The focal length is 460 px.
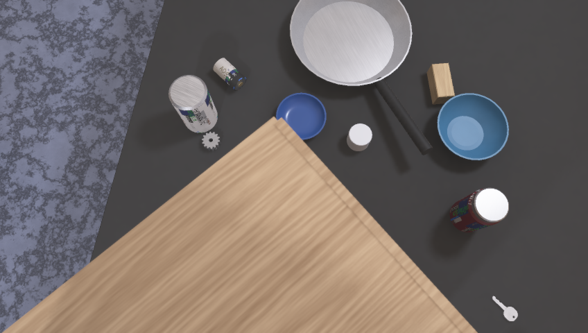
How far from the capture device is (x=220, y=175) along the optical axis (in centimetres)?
25.4

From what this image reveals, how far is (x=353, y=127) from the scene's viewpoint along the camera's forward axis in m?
0.853

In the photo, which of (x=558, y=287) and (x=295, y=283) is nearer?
(x=295, y=283)

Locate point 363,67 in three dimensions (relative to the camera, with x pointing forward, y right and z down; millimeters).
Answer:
(922, 140, -199)

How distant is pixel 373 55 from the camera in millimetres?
929

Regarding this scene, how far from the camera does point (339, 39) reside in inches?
36.96

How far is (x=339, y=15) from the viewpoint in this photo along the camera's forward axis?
0.953m

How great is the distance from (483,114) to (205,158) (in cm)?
54.2

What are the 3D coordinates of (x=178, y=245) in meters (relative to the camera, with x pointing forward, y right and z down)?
(0.243, -0.061, 0.042)

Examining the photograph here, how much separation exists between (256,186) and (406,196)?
649 mm

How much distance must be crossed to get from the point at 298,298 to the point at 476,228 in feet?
2.073

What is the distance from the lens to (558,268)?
32.39 inches

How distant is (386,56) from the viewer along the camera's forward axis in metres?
0.929

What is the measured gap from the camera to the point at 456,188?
2.825ft

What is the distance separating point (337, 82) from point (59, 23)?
1.257 m

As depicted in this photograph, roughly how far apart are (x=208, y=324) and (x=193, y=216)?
56 mm

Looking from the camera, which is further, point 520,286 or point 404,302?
point 520,286

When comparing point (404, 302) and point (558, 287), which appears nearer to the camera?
point (404, 302)

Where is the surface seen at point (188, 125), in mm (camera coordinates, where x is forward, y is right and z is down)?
(856, -196, -76)

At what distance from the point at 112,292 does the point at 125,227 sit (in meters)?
0.641

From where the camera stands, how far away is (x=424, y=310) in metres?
0.235
